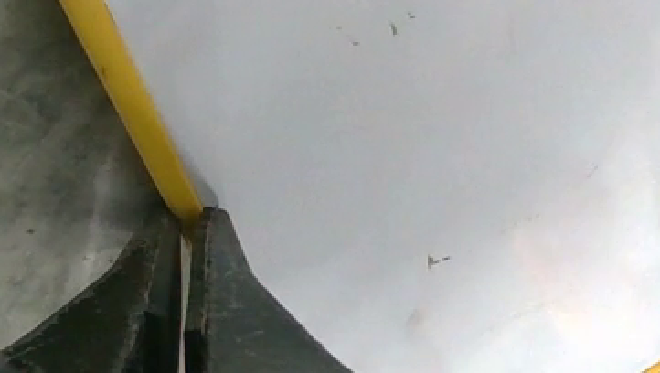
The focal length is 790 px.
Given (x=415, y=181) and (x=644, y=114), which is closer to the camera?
(x=415, y=181)

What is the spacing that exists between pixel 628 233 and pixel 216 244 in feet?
0.511

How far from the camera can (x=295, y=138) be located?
15.1 centimetres

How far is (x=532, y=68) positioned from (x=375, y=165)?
0.131 feet

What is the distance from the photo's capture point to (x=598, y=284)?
249 millimetres

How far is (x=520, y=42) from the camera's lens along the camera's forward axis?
16.6cm

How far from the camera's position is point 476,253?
0.206 metres

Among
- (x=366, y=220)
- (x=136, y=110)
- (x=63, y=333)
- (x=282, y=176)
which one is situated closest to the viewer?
(x=63, y=333)

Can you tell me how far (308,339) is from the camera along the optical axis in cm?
8.9

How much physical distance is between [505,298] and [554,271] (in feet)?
0.054

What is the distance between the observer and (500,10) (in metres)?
0.157

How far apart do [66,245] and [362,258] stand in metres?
0.072

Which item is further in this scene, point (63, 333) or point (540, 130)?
point (540, 130)

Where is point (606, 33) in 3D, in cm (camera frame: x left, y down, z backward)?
(-5.9, -3.3, -17.8)

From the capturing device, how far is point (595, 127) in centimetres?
19.8

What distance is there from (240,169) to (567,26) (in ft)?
0.249

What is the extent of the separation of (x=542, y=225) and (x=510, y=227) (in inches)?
0.43

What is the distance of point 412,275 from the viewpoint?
19.9cm

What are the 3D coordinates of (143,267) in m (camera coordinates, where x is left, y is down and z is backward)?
(0.026, 0.011, -0.107)

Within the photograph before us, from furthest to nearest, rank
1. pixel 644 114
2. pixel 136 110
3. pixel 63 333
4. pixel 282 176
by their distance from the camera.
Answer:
1. pixel 644 114
2. pixel 282 176
3. pixel 136 110
4. pixel 63 333

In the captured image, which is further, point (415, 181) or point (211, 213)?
point (415, 181)

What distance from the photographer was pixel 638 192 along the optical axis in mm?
226

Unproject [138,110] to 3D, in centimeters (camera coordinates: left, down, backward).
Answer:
(3.2, -1.2, -12.6)
